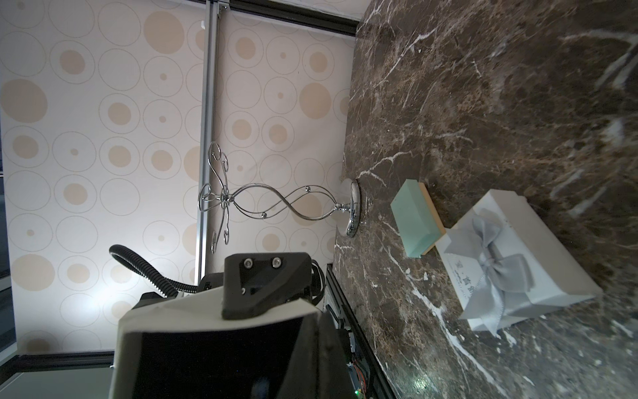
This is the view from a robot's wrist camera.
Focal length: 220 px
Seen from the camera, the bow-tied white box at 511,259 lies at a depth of 0.147 meters.
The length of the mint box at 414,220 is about 0.083 meters.
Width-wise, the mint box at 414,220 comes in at 0.052 meters.
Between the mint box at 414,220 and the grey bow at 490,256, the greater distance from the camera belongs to the mint box.
